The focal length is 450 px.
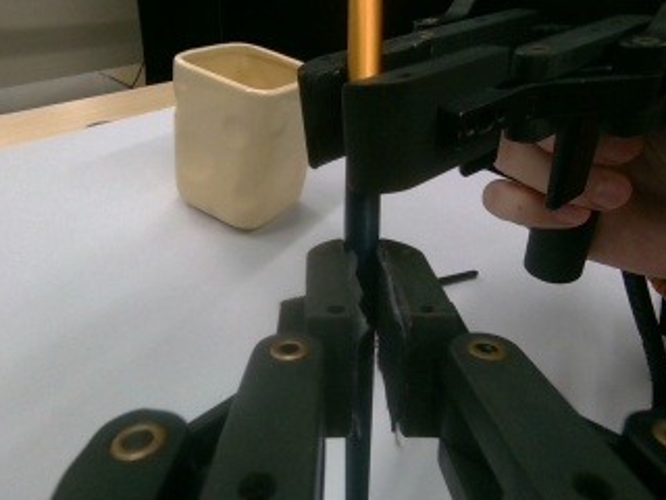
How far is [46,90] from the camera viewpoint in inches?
55.13

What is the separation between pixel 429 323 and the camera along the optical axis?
0.066 metres

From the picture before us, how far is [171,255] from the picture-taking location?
304mm

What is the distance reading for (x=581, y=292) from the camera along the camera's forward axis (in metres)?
0.370

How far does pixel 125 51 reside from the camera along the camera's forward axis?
1.540 meters

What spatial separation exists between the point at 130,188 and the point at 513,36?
0.303 meters

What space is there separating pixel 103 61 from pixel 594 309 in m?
1.648

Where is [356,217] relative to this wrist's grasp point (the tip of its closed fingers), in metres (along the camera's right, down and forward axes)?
(-0.001, -0.014, -0.019)

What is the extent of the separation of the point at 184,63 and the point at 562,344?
0.314 meters

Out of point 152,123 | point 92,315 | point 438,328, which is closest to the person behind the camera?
point 438,328

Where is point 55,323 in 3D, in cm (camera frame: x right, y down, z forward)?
(-15.3, 4.1, 24.2)

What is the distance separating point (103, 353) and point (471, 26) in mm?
227

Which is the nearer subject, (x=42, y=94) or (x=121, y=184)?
(x=121, y=184)

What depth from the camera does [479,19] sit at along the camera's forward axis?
0.472ft

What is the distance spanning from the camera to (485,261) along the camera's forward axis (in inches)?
14.81

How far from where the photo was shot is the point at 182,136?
0.306m

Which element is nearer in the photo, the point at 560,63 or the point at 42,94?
the point at 560,63

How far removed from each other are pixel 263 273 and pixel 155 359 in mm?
94

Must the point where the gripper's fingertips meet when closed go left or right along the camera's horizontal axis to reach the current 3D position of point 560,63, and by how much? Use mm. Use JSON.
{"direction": "right", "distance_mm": 47}

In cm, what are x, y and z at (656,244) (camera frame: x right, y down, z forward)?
(13.3, -0.2, 18.8)

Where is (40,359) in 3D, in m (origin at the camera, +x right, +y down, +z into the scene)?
(-0.149, 0.056, 0.224)

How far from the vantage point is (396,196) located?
0.430m

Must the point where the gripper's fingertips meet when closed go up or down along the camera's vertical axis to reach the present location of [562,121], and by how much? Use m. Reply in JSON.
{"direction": "up", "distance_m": 0.039}

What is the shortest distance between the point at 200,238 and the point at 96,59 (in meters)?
1.481

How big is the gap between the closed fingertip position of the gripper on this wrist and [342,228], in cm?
25.8

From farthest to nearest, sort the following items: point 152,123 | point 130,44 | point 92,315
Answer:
point 130,44
point 152,123
point 92,315

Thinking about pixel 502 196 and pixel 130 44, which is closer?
pixel 502 196
